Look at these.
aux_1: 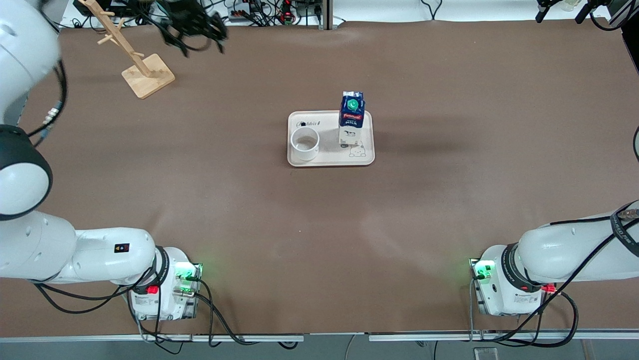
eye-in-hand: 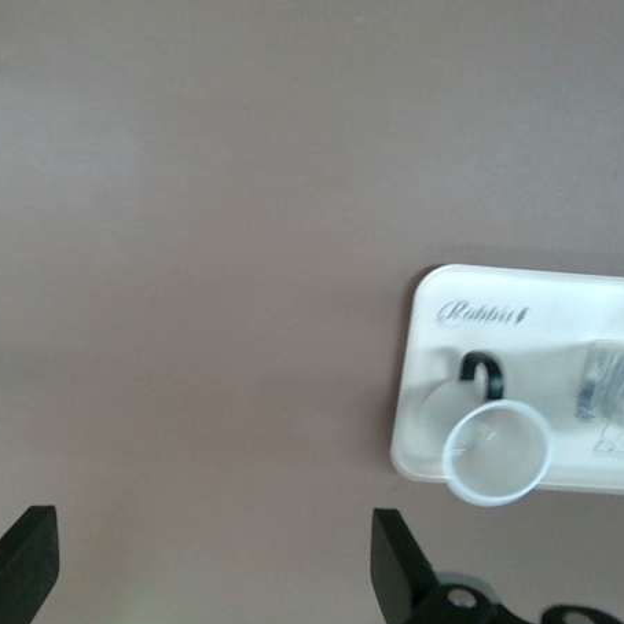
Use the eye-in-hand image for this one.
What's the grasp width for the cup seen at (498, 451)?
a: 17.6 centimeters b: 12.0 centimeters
b: 12.0 centimeters
